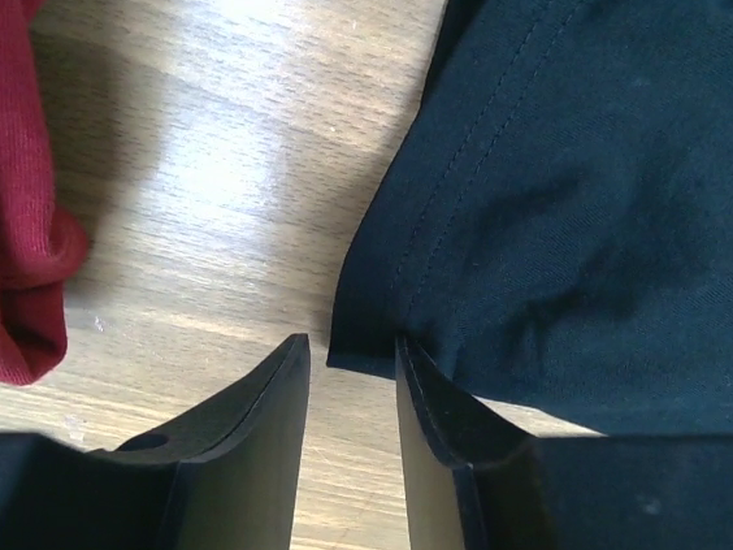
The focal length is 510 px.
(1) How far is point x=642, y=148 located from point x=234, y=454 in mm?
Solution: 125 millimetres
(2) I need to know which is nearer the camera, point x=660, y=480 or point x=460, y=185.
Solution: point x=660, y=480
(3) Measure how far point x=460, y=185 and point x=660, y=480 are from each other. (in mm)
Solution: 114 millimetres
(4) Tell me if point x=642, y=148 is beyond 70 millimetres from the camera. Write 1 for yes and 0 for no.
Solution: 1
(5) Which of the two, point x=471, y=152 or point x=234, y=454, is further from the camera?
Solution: point x=471, y=152
